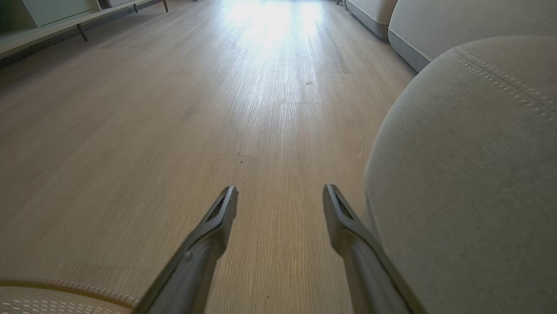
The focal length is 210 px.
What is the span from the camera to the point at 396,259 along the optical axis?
25.4cm

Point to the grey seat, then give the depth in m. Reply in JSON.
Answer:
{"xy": [469, 174], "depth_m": 0.168}

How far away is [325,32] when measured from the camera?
5.016 feet

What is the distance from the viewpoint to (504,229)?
0.137m

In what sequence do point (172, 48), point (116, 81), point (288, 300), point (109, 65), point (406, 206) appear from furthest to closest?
1. point (172, 48)
2. point (109, 65)
3. point (116, 81)
4. point (288, 300)
5. point (406, 206)

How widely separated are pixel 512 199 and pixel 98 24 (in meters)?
2.531

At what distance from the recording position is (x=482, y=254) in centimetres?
14.9

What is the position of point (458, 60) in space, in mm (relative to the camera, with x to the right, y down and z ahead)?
(184, -98, 212)

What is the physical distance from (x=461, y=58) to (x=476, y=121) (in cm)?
8.2

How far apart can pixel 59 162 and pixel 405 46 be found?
1415 millimetres

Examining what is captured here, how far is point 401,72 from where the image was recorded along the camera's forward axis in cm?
101.2

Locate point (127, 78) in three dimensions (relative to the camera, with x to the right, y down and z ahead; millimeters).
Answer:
(-682, -355, 958)

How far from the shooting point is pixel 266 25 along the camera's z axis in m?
1.678

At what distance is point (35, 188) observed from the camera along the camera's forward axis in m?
0.504

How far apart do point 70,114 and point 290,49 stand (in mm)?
1063

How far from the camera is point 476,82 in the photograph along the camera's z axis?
7.27 inches

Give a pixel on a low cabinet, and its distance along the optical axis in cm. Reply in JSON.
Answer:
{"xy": [52, 18], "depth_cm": 99.8}

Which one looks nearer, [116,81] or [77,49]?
[116,81]

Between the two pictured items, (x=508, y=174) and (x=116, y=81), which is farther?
(x=116, y=81)
